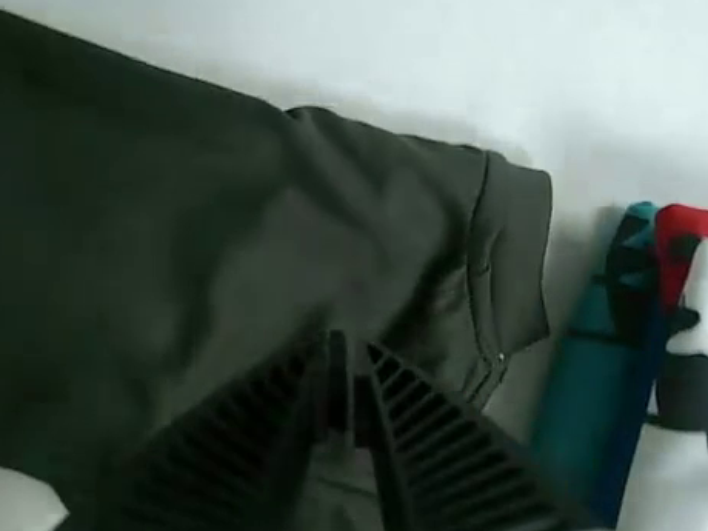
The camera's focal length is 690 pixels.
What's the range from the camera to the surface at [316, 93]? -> 236 mm
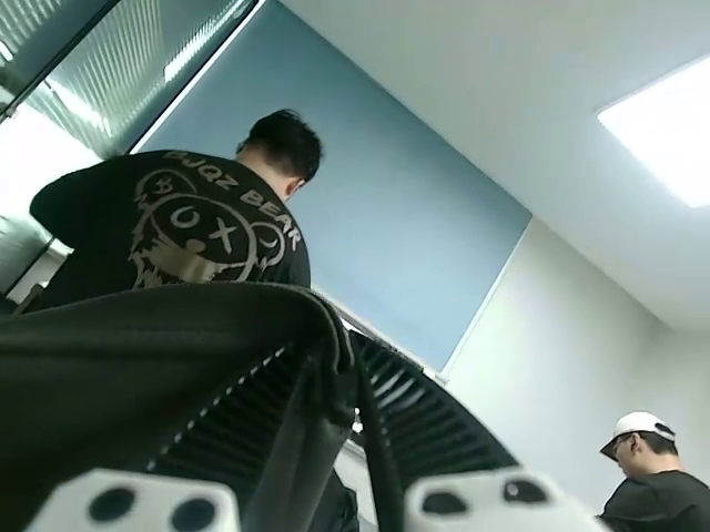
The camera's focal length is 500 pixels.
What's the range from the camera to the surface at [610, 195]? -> 2492 mm
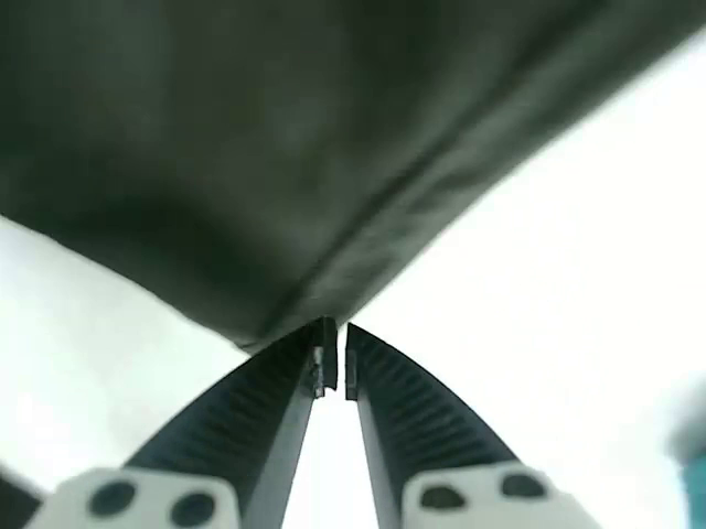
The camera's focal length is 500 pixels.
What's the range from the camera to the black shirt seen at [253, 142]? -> 149 mm
